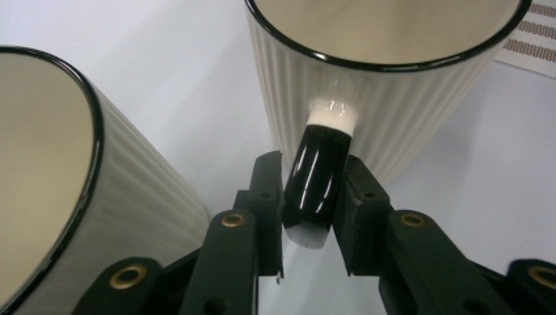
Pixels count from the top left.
In this picture, how far from the camera is the point at <121, 159>? In cm, please. Return JSON. Answer: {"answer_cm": 7}
Okay, the point at <248, 150> versus the point at <193, 225>: which one's closer to the camera? Return JSON. Answer: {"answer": "point at <193, 225>"}
Is the point at <468, 232> further back in the scene than the point at <148, 189>? Return JSON. Answer: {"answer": true}
Along the viewing direction, how far away is the point at <29, 222>? In cm, please. Return JSON. Answer: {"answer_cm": 13}
How far into the scene is the point at <220, 175>, counting from the camera? In cm, please. Return JSON. Answer: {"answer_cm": 17}
